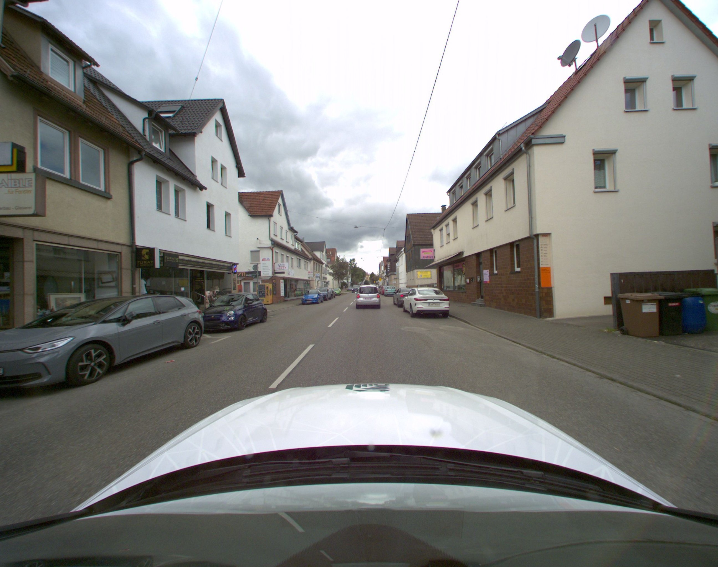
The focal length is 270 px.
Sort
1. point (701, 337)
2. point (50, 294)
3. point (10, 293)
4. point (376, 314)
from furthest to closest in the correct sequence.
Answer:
point (376, 314) → point (50, 294) → point (10, 293) → point (701, 337)

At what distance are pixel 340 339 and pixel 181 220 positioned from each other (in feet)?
36.0

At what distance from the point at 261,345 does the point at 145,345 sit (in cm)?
247

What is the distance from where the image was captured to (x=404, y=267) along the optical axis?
48781 mm

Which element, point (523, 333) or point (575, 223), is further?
point (575, 223)

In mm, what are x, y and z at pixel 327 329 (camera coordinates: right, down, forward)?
(-1302, 1668, 9661)

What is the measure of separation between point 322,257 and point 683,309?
5185 cm

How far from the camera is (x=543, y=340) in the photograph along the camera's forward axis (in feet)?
22.7

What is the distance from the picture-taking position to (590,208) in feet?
33.1

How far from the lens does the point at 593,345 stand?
6141mm

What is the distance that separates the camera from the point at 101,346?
5016 mm

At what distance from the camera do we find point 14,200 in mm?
6562

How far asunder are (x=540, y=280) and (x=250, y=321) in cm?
1169

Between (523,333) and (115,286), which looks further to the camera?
(115,286)

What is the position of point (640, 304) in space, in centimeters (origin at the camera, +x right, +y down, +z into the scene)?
(676, 55, 658)

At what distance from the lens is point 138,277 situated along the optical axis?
10811 mm

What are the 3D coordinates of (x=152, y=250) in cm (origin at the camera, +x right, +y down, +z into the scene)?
(-895, -133, 1136)

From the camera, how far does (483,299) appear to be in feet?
50.4

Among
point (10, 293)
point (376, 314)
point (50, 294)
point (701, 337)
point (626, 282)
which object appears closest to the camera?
point (701, 337)

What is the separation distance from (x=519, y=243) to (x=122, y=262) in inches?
631

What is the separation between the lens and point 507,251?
12.6 m

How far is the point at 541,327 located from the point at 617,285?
223 cm
